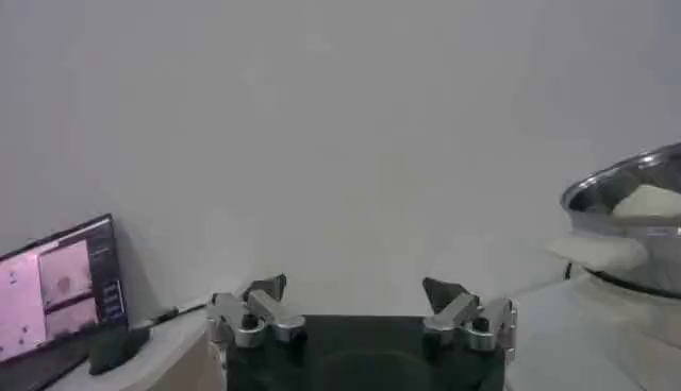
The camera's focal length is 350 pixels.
### Measure the monitor at (59, 287) to the point at (319, 235), straight line. Use cm.
Best guess: 57.9 cm.

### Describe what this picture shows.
A two-fingered gripper faces a plain pale grey surface, with a lit pinkish screen at the left and a round metal vessel at the right.

### I need the actual distance from the point at (145, 95) to the point at (103, 177), not the on-screen one. Use cm.
That's roughly 20.8 cm.

### I want the one farther from the camera, the point at (545, 279) or the point at (153, 289).
The point at (153, 289) is the more distant one.

### Let me know how far beyond the point at (555, 134) the point at (103, 177) sits along the viewing direction. Use cm.
My estimate is 12.8 cm.

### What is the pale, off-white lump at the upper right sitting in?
a shiny round metal container

